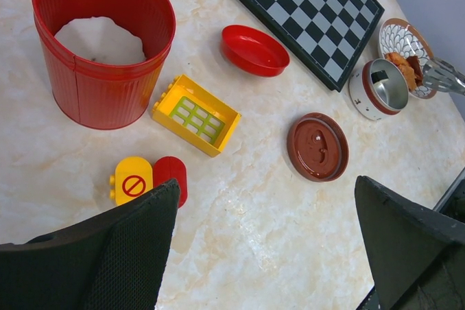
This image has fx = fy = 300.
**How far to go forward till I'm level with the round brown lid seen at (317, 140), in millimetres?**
251 mm

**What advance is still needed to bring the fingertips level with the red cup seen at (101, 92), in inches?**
4.8 in

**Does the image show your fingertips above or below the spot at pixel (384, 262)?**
Above

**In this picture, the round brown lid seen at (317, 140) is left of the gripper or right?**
Right

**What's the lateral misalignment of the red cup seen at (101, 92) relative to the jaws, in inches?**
Left by 5.9 in

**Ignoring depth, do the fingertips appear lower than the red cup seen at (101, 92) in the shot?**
Yes

